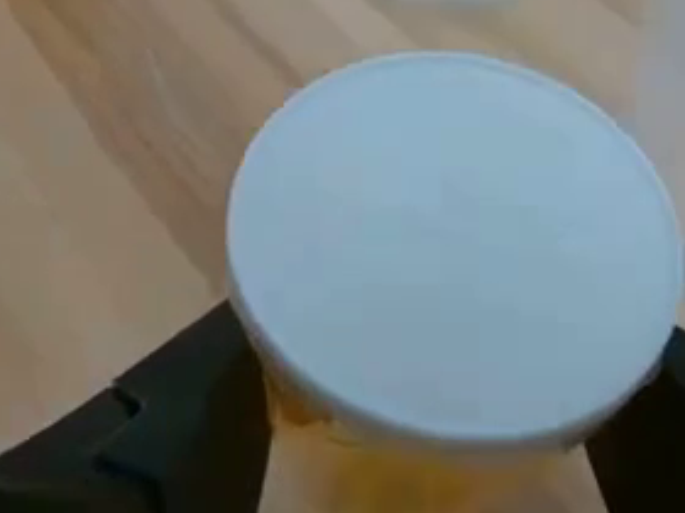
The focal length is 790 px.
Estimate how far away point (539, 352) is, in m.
0.073
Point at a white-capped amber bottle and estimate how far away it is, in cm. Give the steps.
Position in the image: (453, 265)
Opposite edges: (315, 81), (558, 450)
Size in pixels = sqrt((558 - 315)^2 + (450 - 81)^2) = 442 px
Actual size ≈ 4.5 cm
Depth = focal length * actual size / size in pixels = 790 * 4.5 / 442 = 8.0 cm
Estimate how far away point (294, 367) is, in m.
0.071
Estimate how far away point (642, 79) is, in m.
0.219
